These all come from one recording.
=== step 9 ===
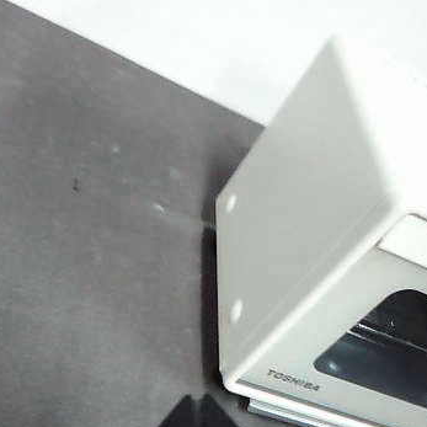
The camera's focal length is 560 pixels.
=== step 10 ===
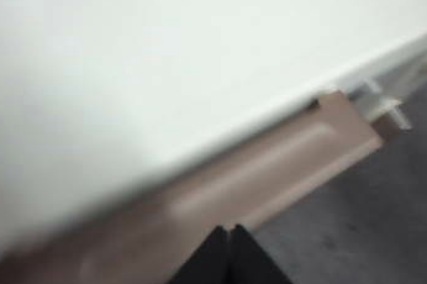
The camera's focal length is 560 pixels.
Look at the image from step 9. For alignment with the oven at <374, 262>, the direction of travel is right.
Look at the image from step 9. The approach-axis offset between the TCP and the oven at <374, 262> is 17.2 cm.
